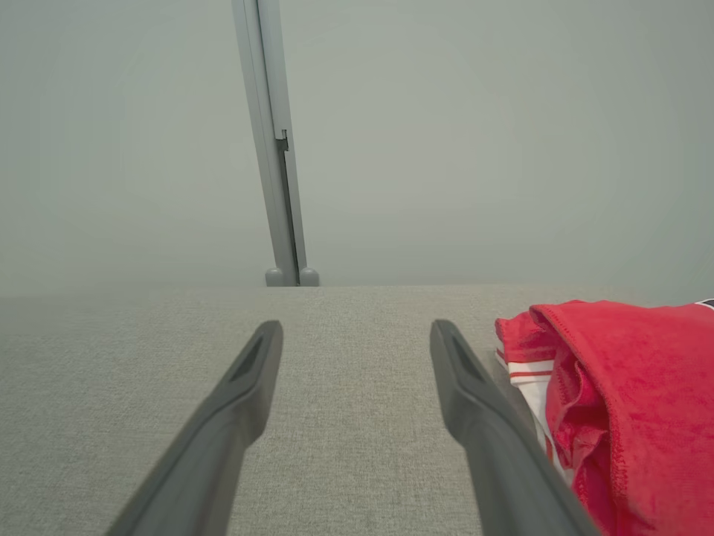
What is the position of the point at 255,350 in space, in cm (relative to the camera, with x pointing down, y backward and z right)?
(2.0, -8.9, -2.6)

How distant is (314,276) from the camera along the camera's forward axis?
78.3cm

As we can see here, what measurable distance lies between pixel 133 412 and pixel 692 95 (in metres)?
0.884

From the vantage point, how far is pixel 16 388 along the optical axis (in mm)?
274

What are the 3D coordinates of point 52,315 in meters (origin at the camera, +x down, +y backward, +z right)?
(0.052, -0.390, -0.340)

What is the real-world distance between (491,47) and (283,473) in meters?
0.654

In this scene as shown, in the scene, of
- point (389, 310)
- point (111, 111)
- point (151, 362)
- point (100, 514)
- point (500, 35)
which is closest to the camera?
point (100, 514)

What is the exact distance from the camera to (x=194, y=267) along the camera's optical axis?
78.5 cm

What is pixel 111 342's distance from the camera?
33.0cm

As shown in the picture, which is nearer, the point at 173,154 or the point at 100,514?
the point at 100,514

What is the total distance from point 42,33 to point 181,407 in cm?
72.0

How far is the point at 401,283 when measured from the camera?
2.564 feet

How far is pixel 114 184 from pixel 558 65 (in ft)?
2.670

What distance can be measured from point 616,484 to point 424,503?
0.305 ft

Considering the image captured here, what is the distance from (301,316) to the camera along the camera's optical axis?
0.370 meters

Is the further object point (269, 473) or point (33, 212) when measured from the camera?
point (33, 212)

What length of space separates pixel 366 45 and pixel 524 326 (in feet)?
1.719

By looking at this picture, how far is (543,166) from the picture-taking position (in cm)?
66.8

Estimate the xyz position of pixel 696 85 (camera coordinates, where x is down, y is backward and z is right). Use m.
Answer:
(-0.296, -0.599, 0.549)

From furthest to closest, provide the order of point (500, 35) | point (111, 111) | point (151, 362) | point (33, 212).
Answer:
point (33, 212) > point (111, 111) > point (500, 35) > point (151, 362)

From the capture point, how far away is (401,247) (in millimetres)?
747

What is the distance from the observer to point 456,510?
18.7cm

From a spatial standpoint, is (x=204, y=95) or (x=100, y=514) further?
(x=204, y=95)
